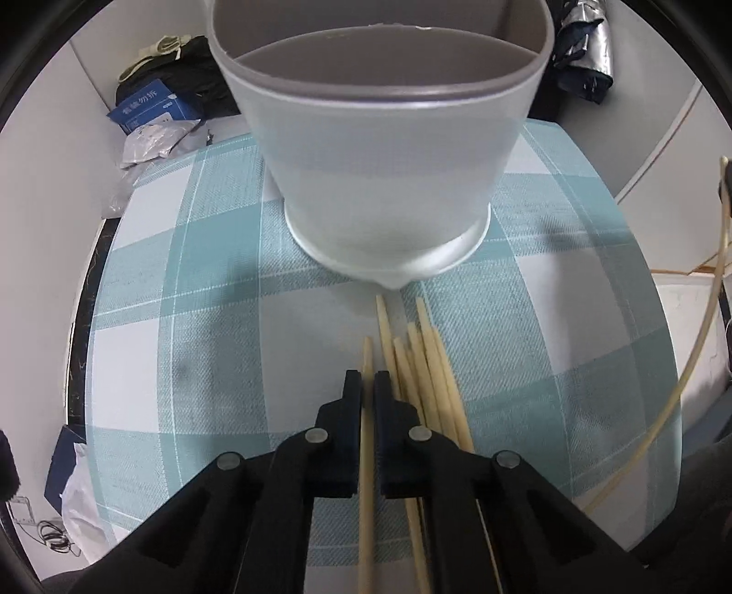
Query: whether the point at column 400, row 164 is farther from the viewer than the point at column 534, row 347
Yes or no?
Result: No
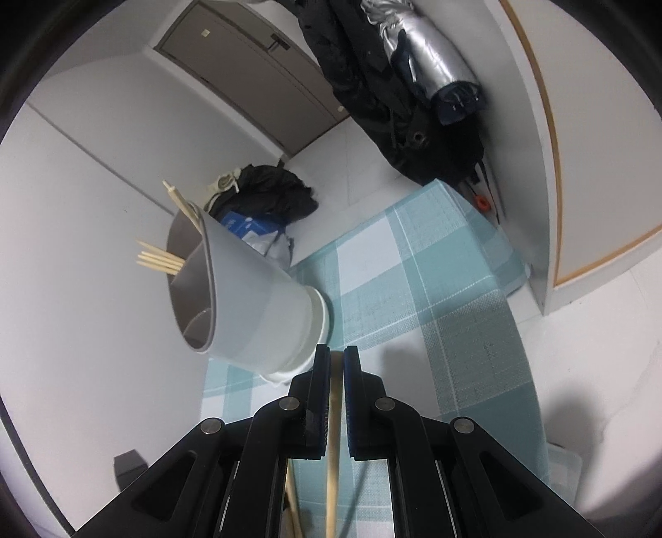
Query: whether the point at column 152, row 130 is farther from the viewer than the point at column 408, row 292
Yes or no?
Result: Yes
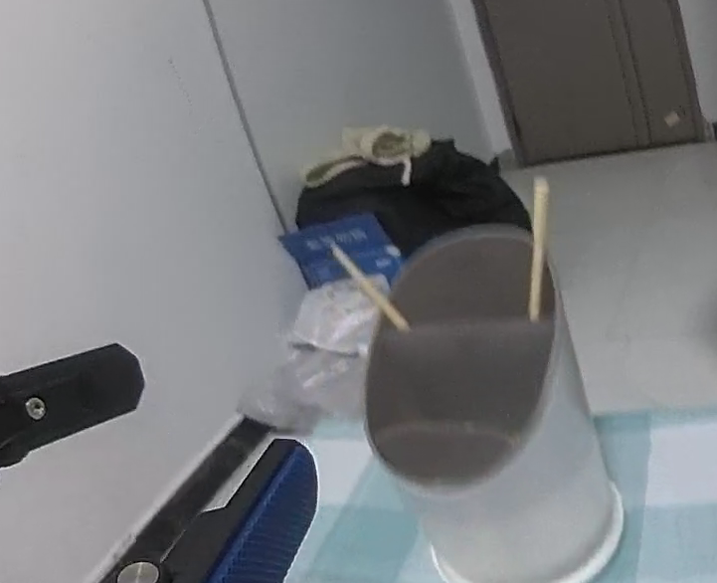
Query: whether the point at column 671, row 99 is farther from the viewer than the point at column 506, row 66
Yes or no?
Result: No
